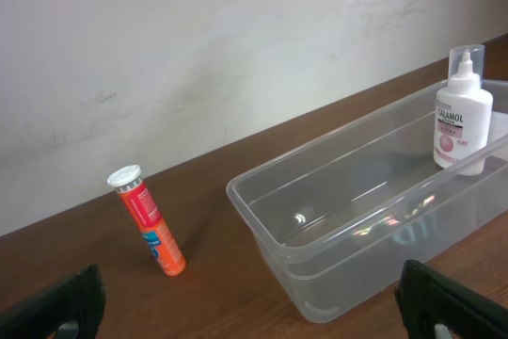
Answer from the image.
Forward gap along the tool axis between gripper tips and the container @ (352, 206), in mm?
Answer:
242
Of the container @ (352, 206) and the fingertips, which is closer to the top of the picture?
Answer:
The container @ (352, 206)
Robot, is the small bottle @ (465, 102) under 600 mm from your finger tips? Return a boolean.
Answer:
True
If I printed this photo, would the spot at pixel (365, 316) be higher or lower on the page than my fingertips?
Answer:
Lower
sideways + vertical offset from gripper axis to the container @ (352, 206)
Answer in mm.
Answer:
right 119, down 130
